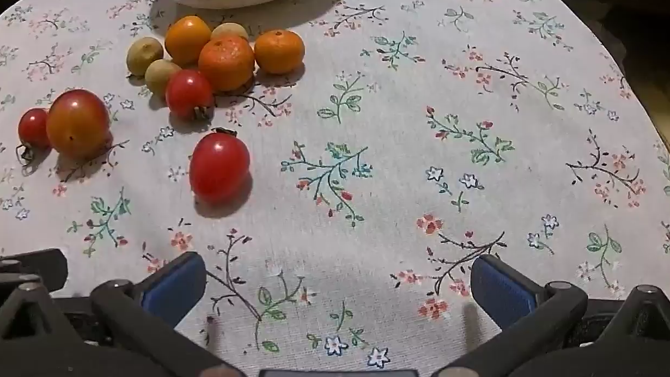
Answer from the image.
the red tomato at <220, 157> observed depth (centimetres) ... 19.0
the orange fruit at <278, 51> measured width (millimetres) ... 32
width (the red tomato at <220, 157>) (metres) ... 0.030
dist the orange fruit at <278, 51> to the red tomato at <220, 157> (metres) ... 0.087
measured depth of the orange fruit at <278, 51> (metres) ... 0.243
